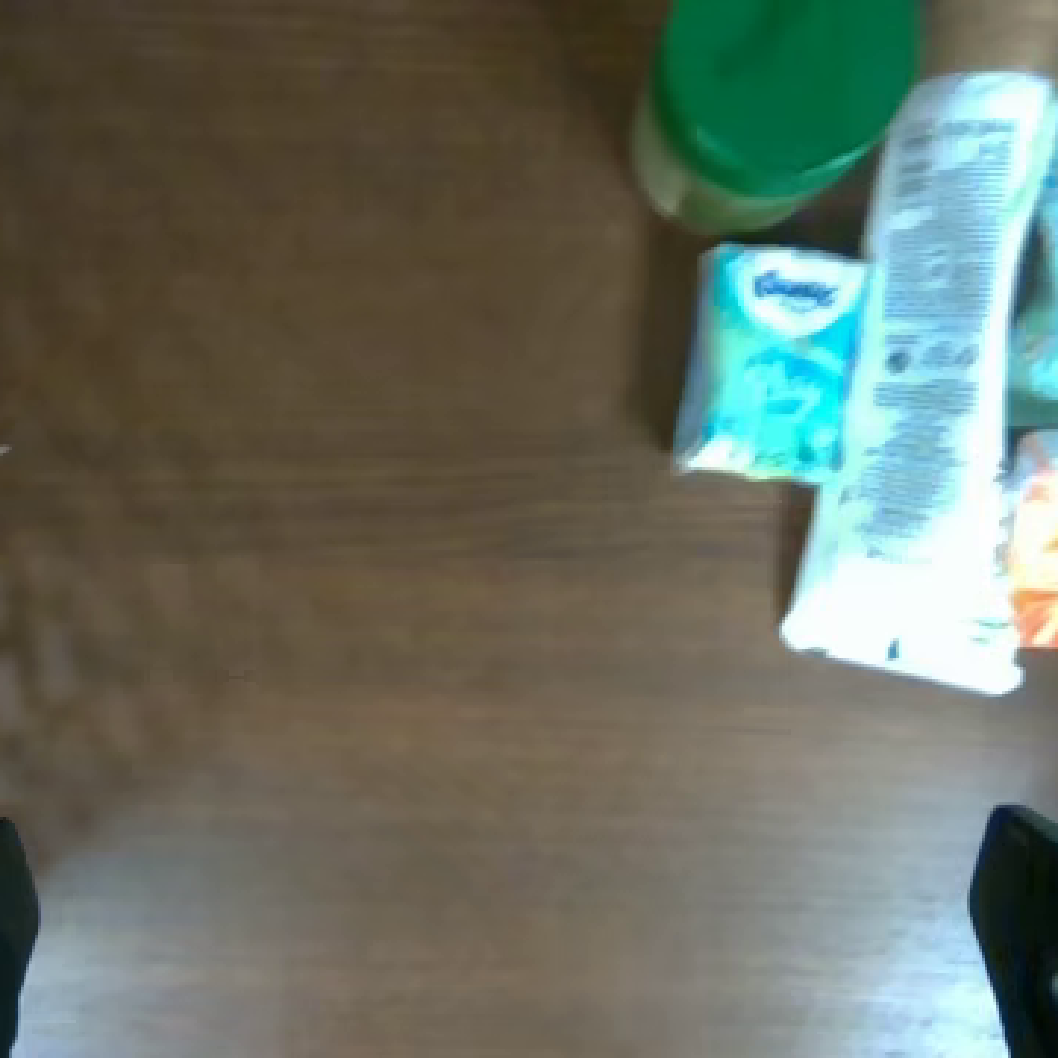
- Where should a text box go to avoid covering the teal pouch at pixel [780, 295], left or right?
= left
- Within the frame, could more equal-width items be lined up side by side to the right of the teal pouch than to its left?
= no
